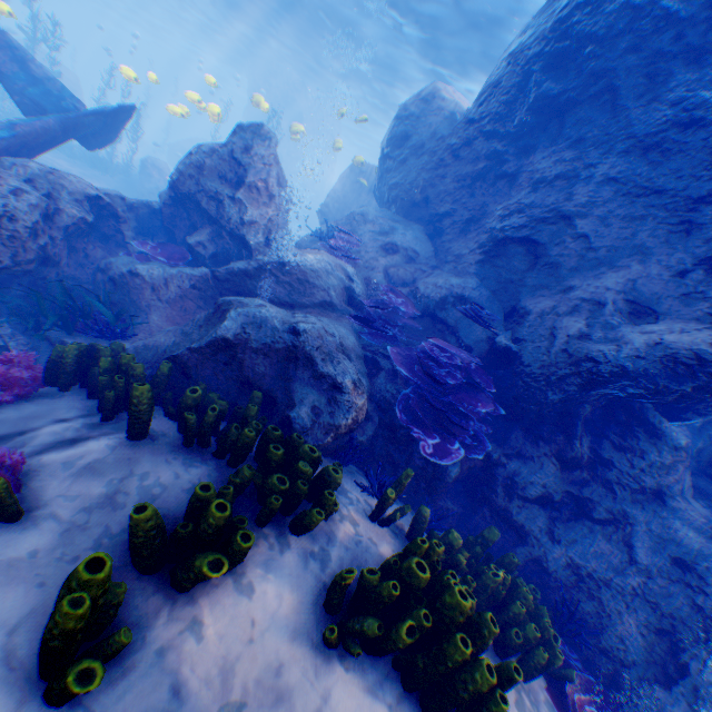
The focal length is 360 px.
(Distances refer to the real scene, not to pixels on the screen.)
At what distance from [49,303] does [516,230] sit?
8659 millimetres

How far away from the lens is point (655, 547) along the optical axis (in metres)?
4.82

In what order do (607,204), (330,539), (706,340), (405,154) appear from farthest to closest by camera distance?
1. (405,154)
2. (607,204)
3. (706,340)
4. (330,539)

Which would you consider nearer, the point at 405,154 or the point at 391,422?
the point at 391,422

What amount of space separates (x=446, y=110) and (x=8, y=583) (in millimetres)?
12062

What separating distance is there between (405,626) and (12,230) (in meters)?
7.42

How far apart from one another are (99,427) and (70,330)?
3.51 meters

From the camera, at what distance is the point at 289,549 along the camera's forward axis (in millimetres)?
3150

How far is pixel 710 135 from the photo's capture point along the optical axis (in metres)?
5.23

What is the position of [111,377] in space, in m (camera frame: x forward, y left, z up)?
(3.95, 2.71, -0.24)

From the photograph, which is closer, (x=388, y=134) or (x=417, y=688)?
(x=417, y=688)

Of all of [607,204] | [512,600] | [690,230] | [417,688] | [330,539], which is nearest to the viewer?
[417,688]

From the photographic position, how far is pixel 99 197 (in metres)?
7.39

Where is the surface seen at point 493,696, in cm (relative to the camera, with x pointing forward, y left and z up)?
(251, -97, -241)

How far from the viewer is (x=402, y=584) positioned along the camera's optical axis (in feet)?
9.56

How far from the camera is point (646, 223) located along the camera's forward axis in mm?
5648

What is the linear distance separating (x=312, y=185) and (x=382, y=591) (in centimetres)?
4258

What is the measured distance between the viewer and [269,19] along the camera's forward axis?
23984 millimetres

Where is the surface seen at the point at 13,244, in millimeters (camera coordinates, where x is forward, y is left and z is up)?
(5531, 5315, 1737)

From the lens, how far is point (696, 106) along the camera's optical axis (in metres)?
5.38

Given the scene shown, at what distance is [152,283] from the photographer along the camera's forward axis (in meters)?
6.96

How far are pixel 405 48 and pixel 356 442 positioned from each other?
883 inches

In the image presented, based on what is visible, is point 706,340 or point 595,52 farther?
point 595,52
